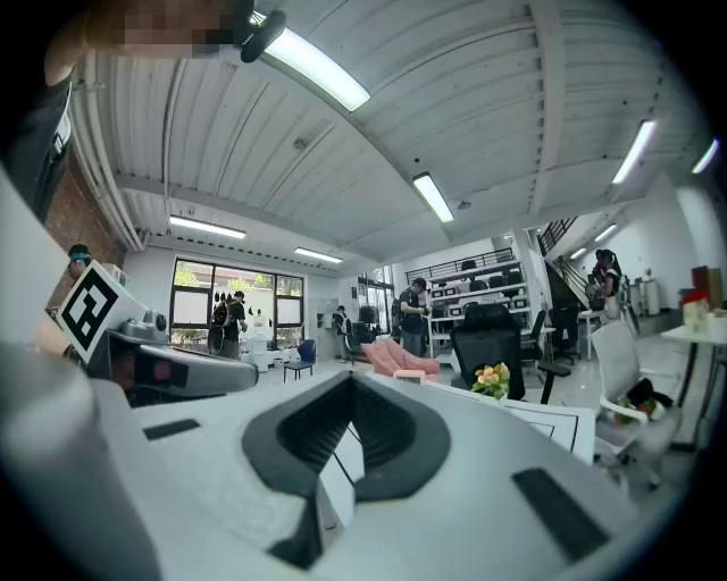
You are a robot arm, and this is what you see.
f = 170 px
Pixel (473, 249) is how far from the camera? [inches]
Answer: 147.8 in
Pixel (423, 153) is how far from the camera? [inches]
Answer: 62.8 in
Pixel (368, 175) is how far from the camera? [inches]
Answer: 74.9 in
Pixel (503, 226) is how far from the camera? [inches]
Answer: 109.6 in
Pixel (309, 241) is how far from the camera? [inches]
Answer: 130.8 in
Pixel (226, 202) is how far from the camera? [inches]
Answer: 78.6 in
